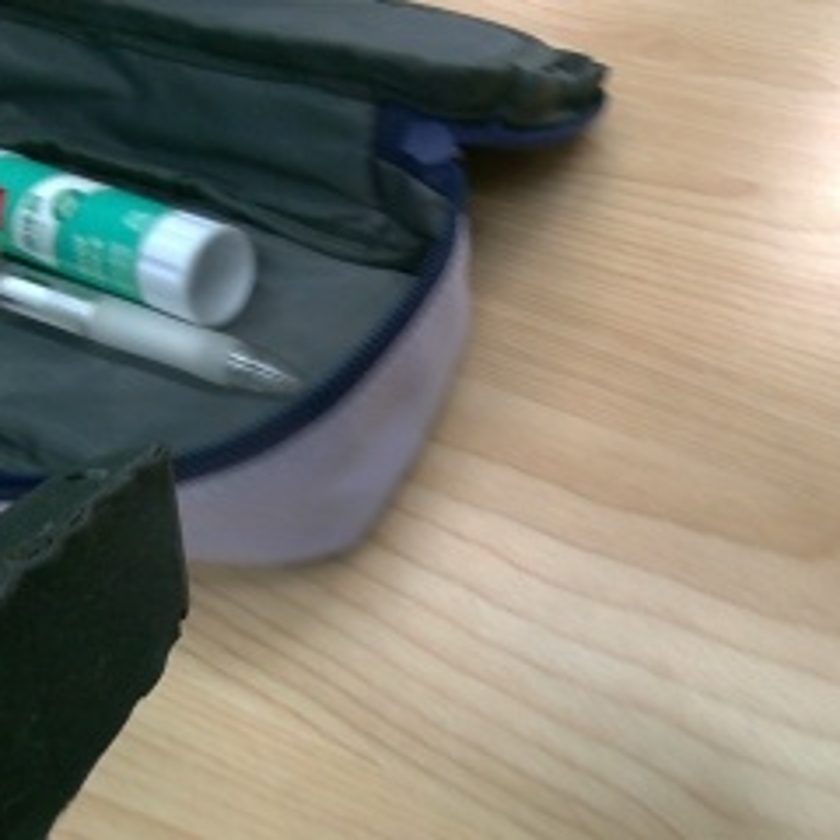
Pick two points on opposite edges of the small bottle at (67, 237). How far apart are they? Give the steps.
True size ≈ 2.3 cm
Edge pixels: (57, 269), (87, 180)
Size in pixels = sqrt((87 - 57)^2 + (269 - 180)^2) = 94 px
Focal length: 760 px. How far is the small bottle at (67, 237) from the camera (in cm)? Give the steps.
Distance = focal length * true size / size in pixels = 760 * 2.3 / 94 = 18.6 cm
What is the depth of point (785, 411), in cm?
17.9
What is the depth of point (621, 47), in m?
0.263
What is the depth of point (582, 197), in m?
0.222
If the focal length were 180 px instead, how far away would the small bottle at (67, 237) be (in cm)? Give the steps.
Distance = focal length * true size / size in pixels = 180 * 2.3 / 94 = 4.4 cm
